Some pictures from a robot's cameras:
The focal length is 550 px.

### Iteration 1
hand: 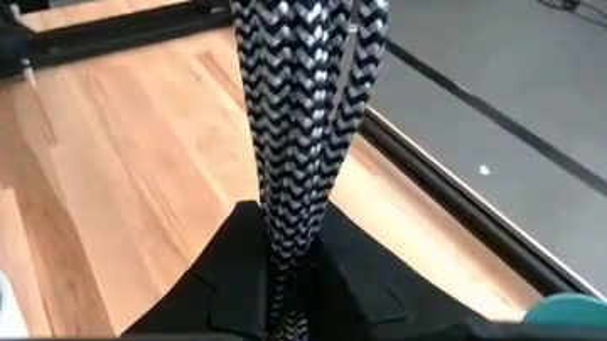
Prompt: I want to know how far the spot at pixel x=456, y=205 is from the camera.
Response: 543 mm


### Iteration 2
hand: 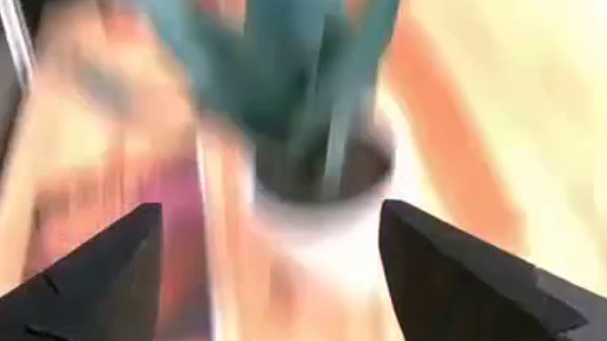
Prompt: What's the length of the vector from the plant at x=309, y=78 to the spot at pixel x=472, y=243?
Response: 158 mm

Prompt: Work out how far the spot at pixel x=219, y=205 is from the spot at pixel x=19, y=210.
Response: 188 mm

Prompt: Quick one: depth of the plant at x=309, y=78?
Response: 237 mm

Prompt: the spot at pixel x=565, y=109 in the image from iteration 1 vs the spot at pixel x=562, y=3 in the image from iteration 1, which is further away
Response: the spot at pixel x=562, y=3 in the image from iteration 1


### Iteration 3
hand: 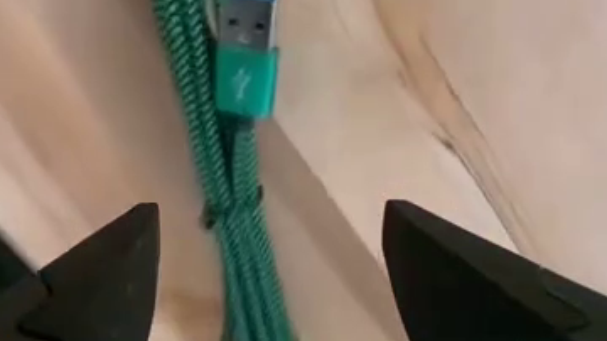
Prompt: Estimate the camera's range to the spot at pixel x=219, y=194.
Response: 144 mm

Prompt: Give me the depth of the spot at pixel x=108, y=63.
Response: 146 mm


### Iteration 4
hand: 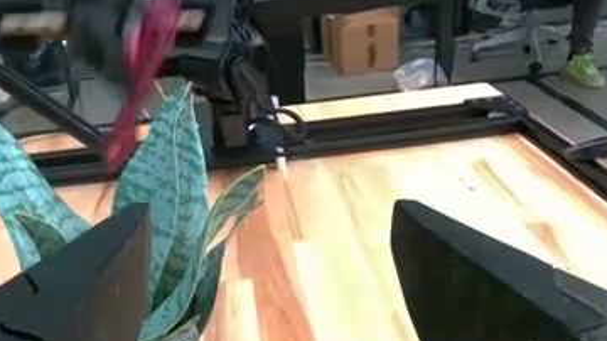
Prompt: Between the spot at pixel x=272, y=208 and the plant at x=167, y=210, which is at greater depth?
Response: the spot at pixel x=272, y=208


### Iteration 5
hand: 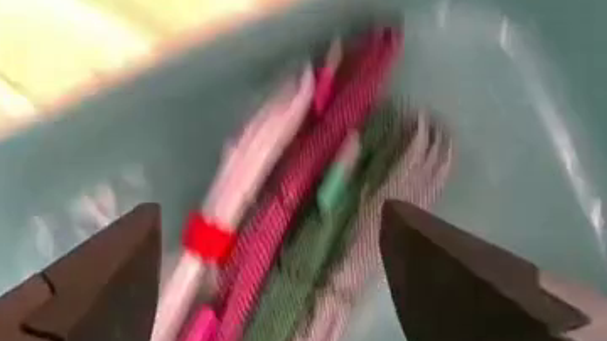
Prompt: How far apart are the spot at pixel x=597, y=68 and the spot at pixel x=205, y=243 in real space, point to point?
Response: 186 mm

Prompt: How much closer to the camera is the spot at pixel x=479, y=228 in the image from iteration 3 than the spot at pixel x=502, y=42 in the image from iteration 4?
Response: 3269 mm

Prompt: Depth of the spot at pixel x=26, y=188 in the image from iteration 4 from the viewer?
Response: 265 mm

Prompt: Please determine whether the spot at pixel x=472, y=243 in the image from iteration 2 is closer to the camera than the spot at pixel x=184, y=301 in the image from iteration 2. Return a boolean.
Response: true

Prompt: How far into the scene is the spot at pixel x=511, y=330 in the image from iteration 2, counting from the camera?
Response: 71 mm

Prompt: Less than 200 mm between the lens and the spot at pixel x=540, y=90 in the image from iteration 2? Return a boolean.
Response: false

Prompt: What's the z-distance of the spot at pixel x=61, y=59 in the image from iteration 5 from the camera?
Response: 214 mm

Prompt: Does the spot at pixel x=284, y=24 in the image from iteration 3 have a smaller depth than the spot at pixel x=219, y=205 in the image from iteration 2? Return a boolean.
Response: true

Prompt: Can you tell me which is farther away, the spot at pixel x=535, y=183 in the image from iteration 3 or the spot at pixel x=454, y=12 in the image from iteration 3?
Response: the spot at pixel x=535, y=183 in the image from iteration 3

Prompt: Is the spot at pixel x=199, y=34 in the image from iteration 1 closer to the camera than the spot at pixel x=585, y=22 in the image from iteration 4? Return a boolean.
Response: true

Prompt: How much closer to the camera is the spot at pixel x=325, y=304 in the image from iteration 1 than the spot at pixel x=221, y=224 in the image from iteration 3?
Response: 76 mm

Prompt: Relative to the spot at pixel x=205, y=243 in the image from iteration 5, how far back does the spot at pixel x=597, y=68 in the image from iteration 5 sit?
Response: 41 mm

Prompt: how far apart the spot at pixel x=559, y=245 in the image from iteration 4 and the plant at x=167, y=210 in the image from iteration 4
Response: 401 mm

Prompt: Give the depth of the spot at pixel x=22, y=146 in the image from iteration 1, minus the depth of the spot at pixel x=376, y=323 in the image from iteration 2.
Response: 225 mm

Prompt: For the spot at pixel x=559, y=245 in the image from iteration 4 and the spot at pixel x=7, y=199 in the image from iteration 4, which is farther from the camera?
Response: the spot at pixel x=559, y=245 in the image from iteration 4

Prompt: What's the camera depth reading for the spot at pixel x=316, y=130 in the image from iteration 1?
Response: 79 mm

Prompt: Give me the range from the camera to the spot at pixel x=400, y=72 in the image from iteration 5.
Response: 239 mm

